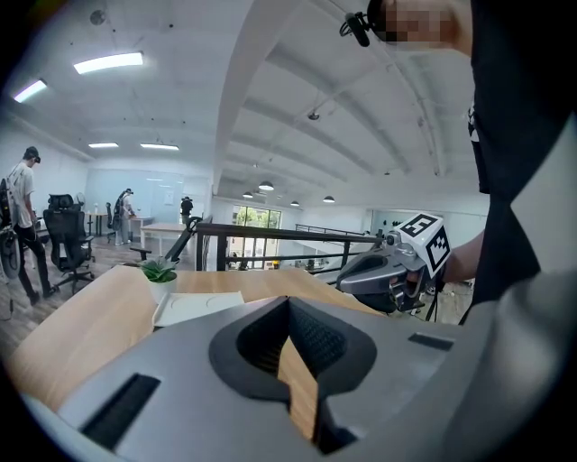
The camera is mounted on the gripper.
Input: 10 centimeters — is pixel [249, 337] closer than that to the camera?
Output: Yes.
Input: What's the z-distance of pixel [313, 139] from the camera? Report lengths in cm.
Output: About 365.8 centimeters.
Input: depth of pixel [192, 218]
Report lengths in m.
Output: About 1.147 meters.
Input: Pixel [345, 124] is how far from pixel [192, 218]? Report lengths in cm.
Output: About 399.1 centimeters.
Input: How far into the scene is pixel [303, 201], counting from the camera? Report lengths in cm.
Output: About 673.4 centimeters.
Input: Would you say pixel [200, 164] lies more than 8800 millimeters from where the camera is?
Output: No.
